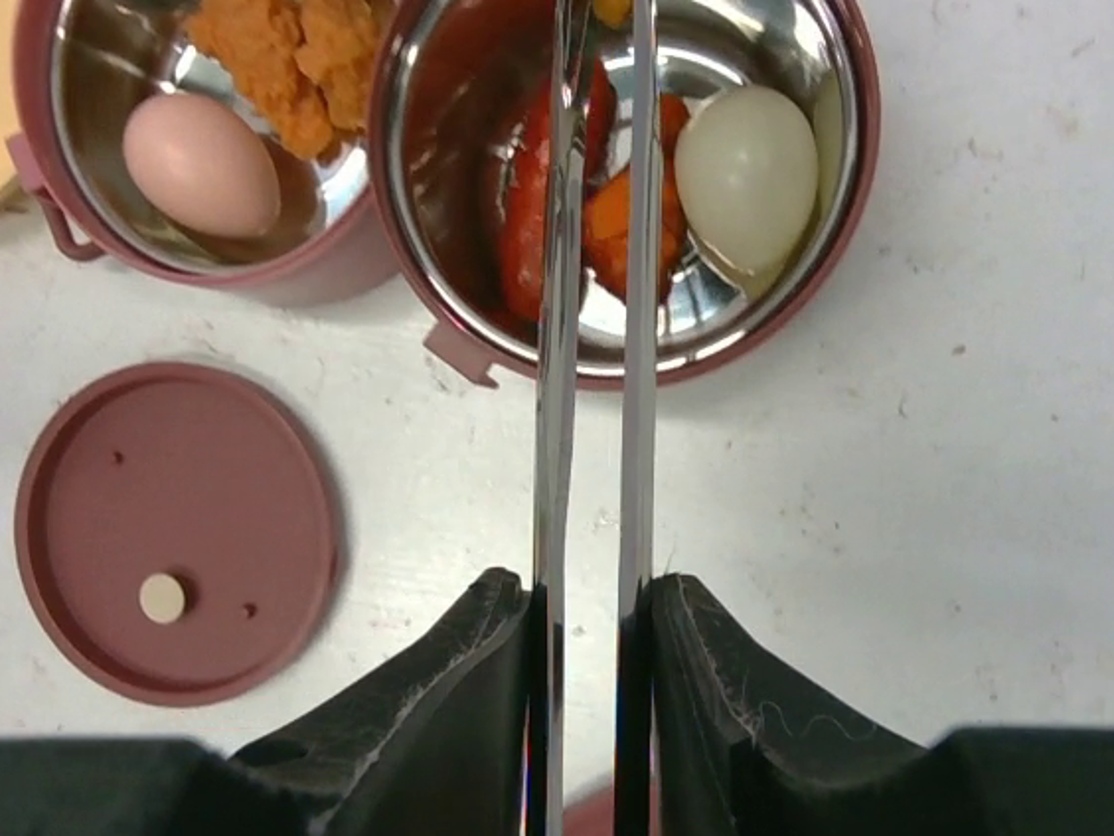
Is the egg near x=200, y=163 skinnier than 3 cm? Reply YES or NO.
NO.
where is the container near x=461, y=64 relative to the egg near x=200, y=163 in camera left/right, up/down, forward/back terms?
Right 10.2 cm, up 1.5 cm and back 4.2 cm.
